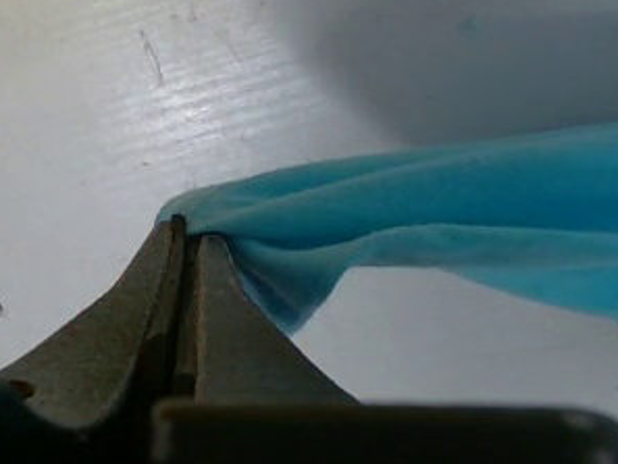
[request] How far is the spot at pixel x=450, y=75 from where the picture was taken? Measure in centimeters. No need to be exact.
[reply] 22
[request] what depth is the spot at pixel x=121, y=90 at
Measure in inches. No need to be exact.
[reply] 9
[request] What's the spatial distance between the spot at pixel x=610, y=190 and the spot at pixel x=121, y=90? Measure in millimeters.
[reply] 129
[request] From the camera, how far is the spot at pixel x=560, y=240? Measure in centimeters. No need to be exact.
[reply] 18
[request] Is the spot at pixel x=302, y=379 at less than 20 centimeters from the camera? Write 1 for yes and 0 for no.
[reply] 1
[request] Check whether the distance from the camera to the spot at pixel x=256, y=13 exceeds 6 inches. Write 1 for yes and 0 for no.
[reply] 1
